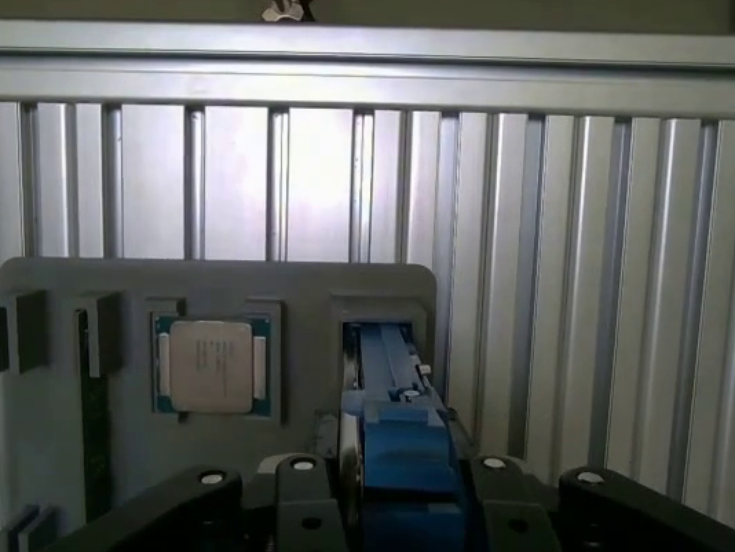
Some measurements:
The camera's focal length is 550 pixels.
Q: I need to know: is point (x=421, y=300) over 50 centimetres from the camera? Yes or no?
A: no
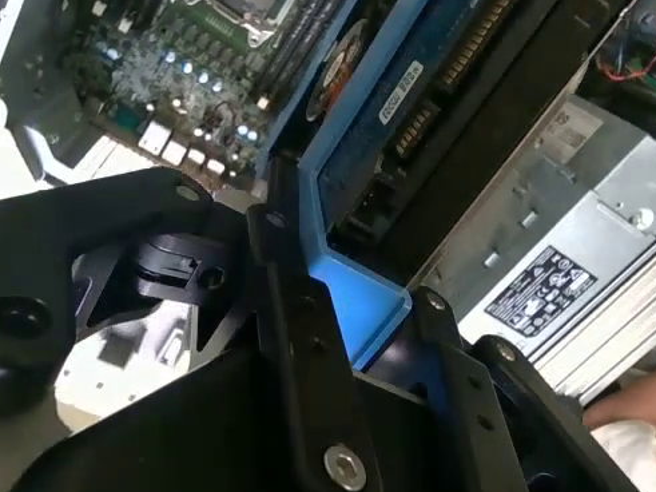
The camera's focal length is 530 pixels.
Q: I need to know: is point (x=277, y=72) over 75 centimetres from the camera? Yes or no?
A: no
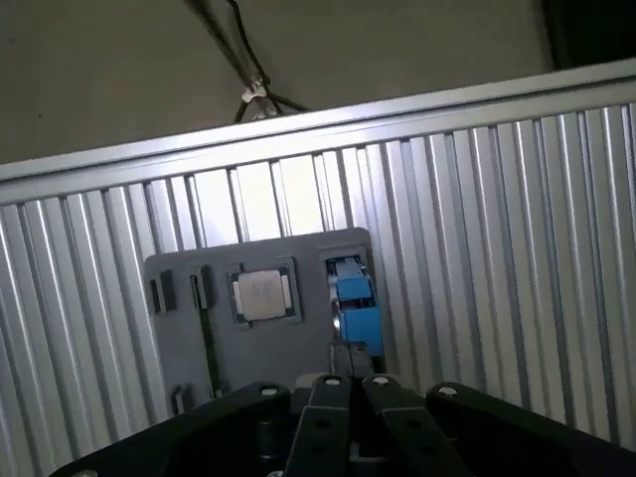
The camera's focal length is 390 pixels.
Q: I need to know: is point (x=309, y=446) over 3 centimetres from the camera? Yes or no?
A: yes
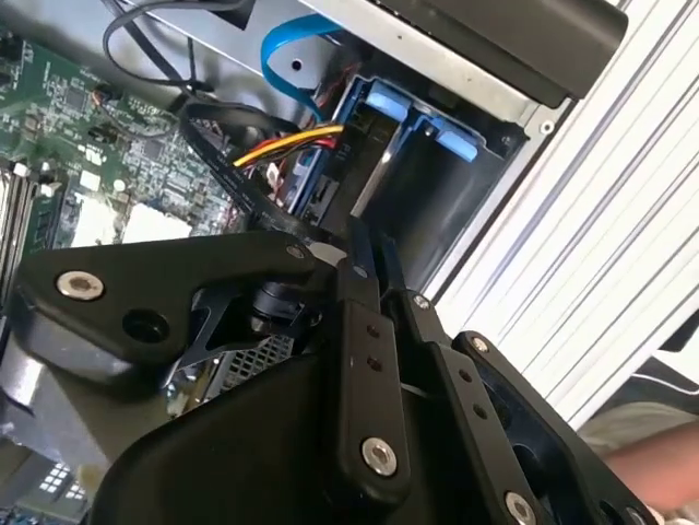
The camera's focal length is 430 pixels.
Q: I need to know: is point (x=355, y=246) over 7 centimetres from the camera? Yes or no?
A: yes
